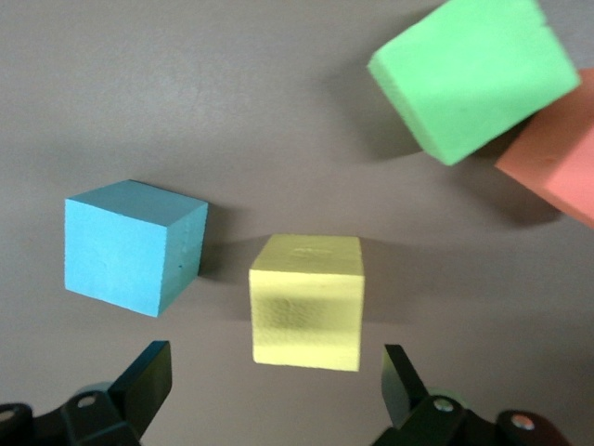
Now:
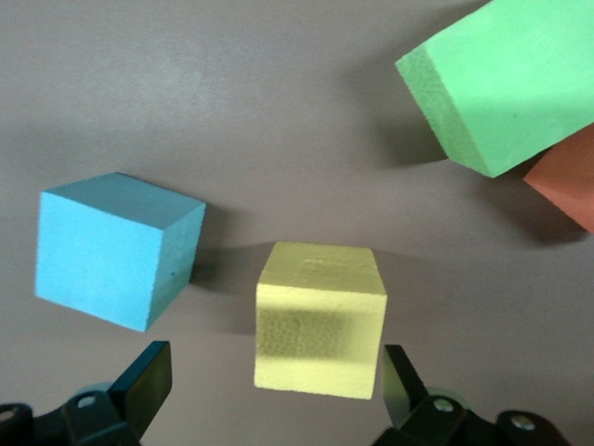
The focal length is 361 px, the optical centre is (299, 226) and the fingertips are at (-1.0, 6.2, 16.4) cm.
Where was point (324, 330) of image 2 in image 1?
[310, 309]
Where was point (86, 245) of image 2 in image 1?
[104, 244]
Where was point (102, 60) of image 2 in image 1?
[112, 82]
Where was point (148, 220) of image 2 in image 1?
[155, 219]
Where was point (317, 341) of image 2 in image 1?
[306, 319]
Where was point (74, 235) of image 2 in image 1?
[94, 235]
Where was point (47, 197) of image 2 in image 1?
[71, 203]
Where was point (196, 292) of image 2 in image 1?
[204, 283]
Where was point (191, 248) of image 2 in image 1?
[197, 244]
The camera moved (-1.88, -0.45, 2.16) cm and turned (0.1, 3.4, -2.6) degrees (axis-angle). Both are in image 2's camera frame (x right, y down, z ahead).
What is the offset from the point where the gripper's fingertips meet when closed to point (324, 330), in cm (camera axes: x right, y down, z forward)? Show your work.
In image 1: (310, 309)
Lens distortion: small
With the camera's turn undone = (310, 309) rotated by (-0.1, -3.4, 2.6) degrees = (285, 310)
Parallax in x = 285 - 324 = -39 px
Pixels from centre = 285 - 299 = -14 px
Depth = (focal length * move right - pixels from centre * move ahead) / parallax = (361 * (-1.88) - (-14) * 2.16) / (-39) = (-678.68 - (-30.24)) / (-39) = -648.44 / (-39) = 16.6 cm
Right of the camera = (x - centre x) * depth / focal length = (324 - 299) * 16.6 / 361 = 1.1 cm
Down from the camera = (y - centre y) * depth / focal length = (330 - 226) * 16.6 / 361 = 4.8 cm
Offset = (right, down, depth) - fingertips = (1.1, 4.8, 16.6) - (-1.0, 6.2, 16.4) = (2.1, -1.4, 0.2) cm
Would closing now pinch that exact spot? maybe
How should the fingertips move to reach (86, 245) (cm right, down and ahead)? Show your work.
In image 1: (104, 244)
Lens distortion: small
With the camera's turn undone = (104, 244) rotated by (-0.1, -3.4, 2.6) degrees = (75, 236)
Parallax in x = 75 - 86 = -11 px
Pixels from centre = 75 - 299 = -224 px
Depth = (focal length * move right - pixels from centre * move ahead) / parallax = (361 * (-1.88) - (-224) * 2.16) / (-11) = (-678.68 - (-483.84)) / (-11) = -194.84 / (-11) = 17.7 cm
Right of the camera ~ -10.6 cm
Down from the camera ~ 0.9 cm
Offset = (right, down, depth) - fingertips = (-10.6, 0.9, 17.7) - (-1.0, 6.2, 16.4) = (-9.6, -5.3, 1.3) cm
Would closing now pinch that exact spot? no
